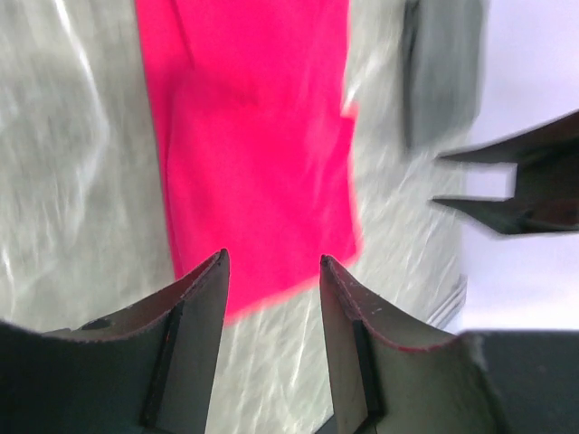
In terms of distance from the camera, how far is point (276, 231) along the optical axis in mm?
350

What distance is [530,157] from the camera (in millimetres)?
296

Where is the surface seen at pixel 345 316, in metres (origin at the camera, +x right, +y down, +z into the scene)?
(0.014, 0.023, 0.084)

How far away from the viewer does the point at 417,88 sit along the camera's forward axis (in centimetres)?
46.0

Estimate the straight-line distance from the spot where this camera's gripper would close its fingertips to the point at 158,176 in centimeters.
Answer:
15.5

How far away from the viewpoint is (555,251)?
65.2cm

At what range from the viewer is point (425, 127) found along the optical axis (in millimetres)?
502

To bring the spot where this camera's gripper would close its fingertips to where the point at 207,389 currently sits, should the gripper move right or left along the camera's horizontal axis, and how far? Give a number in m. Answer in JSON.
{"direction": "left", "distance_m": 0.020}

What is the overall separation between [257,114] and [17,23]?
0.535 feet

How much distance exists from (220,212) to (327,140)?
0.14 m

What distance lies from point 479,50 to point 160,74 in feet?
1.70

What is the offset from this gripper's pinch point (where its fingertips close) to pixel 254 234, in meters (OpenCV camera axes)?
(-0.026, -0.003, 0.184)

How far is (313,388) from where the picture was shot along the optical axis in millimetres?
469

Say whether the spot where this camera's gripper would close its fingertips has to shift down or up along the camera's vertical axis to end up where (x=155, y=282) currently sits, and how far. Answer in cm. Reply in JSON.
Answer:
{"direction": "down", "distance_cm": 3.3}

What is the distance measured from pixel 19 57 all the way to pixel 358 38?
31.5 cm

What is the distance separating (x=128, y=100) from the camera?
24.0 cm

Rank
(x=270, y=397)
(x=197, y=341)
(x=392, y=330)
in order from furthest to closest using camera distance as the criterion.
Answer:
(x=270, y=397)
(x=197, y=341)
(x=392, y=330)

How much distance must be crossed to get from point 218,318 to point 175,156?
0.553 ft

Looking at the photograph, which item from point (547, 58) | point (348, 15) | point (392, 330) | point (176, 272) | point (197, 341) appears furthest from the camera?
point (547, 58)

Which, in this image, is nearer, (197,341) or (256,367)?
(197,341)

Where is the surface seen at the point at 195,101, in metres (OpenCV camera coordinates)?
(-0.068, -0.087, 0.261)

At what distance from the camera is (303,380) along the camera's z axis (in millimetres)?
448

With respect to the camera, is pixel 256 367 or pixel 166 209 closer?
pixel 166 209

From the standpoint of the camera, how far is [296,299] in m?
0.41

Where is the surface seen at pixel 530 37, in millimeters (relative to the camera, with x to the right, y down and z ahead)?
(395, -297, 571)

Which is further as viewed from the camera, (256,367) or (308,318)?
(308,318)

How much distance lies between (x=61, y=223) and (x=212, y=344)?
0.17 metres
